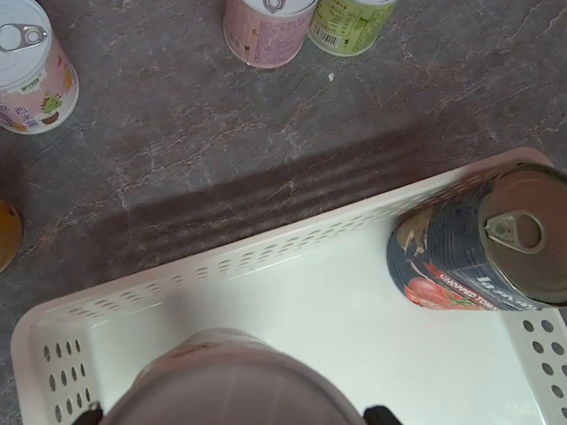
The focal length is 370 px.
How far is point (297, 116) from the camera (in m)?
0.327
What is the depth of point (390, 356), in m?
0.284
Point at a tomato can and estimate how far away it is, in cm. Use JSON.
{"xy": [508, 244], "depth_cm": 19.8}
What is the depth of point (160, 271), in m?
0.213
